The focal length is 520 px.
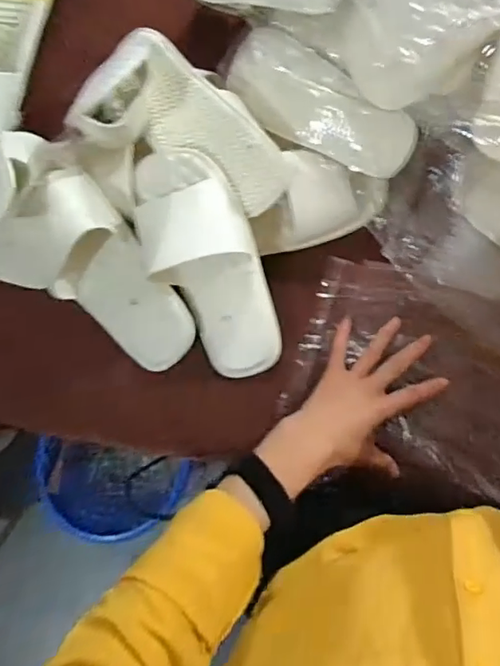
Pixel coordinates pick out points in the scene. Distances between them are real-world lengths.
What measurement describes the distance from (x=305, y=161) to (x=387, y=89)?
0.374 ft

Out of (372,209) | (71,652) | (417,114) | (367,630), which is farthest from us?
(372,209)

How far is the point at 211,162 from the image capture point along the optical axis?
21.37 inches

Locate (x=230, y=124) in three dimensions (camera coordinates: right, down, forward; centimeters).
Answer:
(-2.1, -22.3, 52.4)

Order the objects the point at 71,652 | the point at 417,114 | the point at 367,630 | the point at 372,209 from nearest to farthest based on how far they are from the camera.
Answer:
1. the point at 367,630
2. the point at 71,652
3. the point at 417,114
4. the point at 372,209

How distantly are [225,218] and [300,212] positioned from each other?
79 millimetres

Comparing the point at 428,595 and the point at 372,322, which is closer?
the point at 428,595

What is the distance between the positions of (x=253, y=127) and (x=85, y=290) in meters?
0.254

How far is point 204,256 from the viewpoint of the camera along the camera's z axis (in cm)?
55.8

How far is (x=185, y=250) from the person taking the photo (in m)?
0.542

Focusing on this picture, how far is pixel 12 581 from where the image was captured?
1.564 metres

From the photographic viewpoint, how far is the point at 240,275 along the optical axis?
564 millimetres

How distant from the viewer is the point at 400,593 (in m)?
0.364

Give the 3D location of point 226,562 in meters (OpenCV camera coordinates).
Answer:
(-0.009, 0.150, 0.415)

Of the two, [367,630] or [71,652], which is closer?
[367,630]

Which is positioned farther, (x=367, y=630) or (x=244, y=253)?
(x=244, y=253)

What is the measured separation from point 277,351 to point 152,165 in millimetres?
242

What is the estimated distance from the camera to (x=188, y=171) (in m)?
0.553

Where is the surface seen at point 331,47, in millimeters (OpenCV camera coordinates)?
(83, -304, 494)

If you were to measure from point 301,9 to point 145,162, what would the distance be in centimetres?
23.6

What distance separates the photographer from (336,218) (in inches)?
21.91

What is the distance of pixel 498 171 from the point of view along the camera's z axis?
48.8 cm

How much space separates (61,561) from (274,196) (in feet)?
4.515
